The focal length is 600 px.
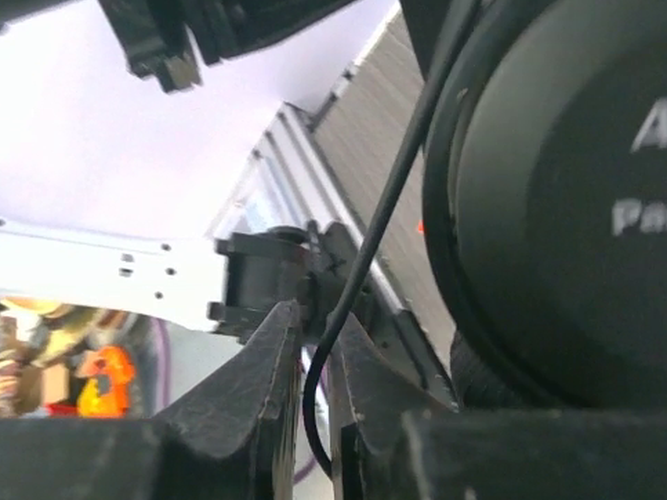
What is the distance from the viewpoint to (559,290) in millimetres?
68

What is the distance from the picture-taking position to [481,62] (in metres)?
0.065

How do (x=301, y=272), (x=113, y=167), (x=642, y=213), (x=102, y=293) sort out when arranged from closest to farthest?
(x=642, y=213) → (x=102, y=293) → (x=301, y=272) → (x=113, y=167)

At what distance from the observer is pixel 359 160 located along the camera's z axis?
1.937ft

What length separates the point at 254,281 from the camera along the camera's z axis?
0.429 meters

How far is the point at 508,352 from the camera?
0.241ft

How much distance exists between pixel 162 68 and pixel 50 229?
0.302 m

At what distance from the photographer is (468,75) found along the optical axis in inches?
2.60

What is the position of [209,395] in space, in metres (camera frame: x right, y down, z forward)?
(-0.019, 0.022, 0.089)

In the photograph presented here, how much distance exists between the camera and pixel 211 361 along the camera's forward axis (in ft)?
2.360

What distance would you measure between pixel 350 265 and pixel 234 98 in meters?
0.282

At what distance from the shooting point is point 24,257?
0.390 m

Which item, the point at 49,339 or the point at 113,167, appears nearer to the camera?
the point at 113,167

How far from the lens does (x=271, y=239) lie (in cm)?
44.0

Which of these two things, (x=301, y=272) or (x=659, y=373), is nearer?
(x=659, y=373)

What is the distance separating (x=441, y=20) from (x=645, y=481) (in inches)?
7.08

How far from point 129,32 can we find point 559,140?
11.3 cm

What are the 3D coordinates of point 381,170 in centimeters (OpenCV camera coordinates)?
(4.5, -7.4, 56.1)

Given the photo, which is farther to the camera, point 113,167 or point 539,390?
point 113,167

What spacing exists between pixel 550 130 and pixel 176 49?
0.110 m

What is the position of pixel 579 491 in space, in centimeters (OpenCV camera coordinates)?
(1.3, 1.3, 3.2)

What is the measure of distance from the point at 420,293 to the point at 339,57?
350 millimetres

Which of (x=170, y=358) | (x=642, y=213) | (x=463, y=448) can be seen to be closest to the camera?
(x=463, y=448)
